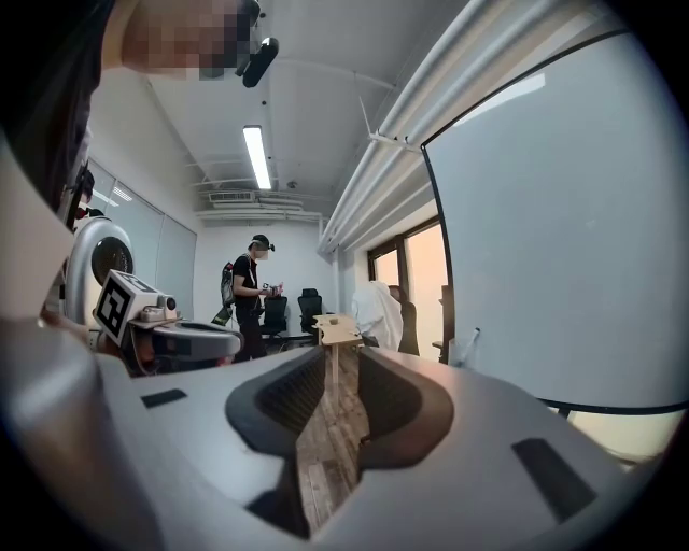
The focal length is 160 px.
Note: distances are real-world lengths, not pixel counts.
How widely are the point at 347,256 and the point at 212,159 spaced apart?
2904mm

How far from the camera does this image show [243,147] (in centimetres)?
182.0

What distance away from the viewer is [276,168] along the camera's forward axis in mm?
2387

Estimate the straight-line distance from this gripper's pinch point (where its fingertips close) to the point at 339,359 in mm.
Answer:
2597

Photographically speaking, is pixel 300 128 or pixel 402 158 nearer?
pixel 402 158

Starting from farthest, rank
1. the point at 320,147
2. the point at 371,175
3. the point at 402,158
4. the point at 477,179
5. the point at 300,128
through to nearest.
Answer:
the point at 320,147
the point at 300,128
the point at 371,175
the point at 402,158
the point at 477,179

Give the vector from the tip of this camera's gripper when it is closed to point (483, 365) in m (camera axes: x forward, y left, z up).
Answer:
(0.243, -0.413, -0.229)

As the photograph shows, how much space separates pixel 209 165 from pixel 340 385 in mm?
3750

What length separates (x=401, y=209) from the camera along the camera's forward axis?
1.522m

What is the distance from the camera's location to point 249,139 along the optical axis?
1.351 m

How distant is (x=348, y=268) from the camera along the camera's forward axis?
3.067 metres

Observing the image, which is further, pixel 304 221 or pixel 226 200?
pixel 304 221

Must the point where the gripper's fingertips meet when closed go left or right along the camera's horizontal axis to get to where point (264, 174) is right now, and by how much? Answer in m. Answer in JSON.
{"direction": "left", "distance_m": 1.144}

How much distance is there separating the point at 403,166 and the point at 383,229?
87.8 centimetres

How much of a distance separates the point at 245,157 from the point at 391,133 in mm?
2396

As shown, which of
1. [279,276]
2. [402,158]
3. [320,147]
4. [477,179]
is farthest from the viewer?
[279,276]

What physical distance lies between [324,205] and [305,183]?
2.262 feet

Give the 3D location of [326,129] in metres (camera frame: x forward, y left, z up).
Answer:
(1.746, 0.242, 1.836)

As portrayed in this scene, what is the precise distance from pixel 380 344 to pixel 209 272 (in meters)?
3.476

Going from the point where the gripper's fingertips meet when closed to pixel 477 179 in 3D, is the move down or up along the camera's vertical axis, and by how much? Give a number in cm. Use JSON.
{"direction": "up", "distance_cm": 32.4}

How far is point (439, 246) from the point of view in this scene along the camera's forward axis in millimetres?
1439

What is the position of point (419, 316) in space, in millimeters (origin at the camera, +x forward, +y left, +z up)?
(1699, -833, -536)

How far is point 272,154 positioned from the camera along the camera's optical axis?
6.799 ft

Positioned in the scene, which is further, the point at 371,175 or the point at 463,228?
the point at 371,175

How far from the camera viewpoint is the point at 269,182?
85.82 inches

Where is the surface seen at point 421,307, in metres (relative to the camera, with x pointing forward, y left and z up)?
(1.683, -0.845, -0.421)

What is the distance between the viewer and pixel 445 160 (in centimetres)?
46.3
